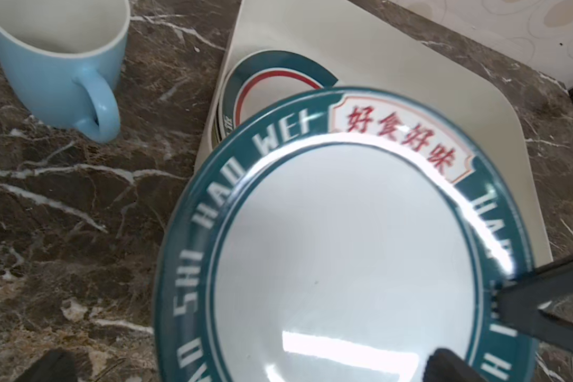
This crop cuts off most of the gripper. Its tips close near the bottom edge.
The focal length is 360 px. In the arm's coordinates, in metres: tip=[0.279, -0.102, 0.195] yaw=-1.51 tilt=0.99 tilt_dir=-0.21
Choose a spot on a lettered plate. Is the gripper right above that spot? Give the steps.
Lettered plate: pixel (345, 241)
Spot straight below the gripper: (189, 372)
Offset right in the image ~ 0.066 m
Offset up in the image ~ 0.051 m
Image right, in the arm's axes = (cos(yaw), sin(yaw)) = (cos(-1.51), sin(-1.51)) = (0.061, -0.998)
Image up, in the arm's axes = (-sin(yaw), cos(yaw)) = (0.998, 0.061)
Move = offset right * image right + offset up * image up = 0.066 * (0.061, -0.998) + 0.051 * (0.998, 0.061) = (0.055, -0.063) m
Target = tip + move = (0.279, -0.102) + (0.055, -0.063) = (0.334, -0.165) m
Length of the move = sqrt(0.055**2 + (-0.063)**2) = 0.084 m
Lined up (within 0.02 m)? 0.084 >= 0.02, so no
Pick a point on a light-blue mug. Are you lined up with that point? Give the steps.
Light-blue mug: pixel (53, 1)
Spot straight below the gripper: (189, 372)
Offset right in the image ~ -0.100 m
Offset up in the image ~ 0.221 m
Image right, in the arm's axes = (cos(yaw), sin(yaw)) = (cos(-1.51), sin(-1.51)) = (0.061, -0.998)
Image up, in the arm's axes = (-sin(yaw), cos(yaw)) = (0.998, 0.061)
Move = offset right * image right + offset up * image up = -0.100 * (0.061, -0.998) + 0.221 * (0.998, 0.061) = (0.214, 0.113) m
Target = tip + move = (0.279, -0.102) + (0.214, 0.113) = (0.493, 0.011) m
Length of the move = sqrt(0.214**2 + 0.113**2) = 0.242 m
Lined up (within 0.02 m)? 0.242 >= 0.02, so no
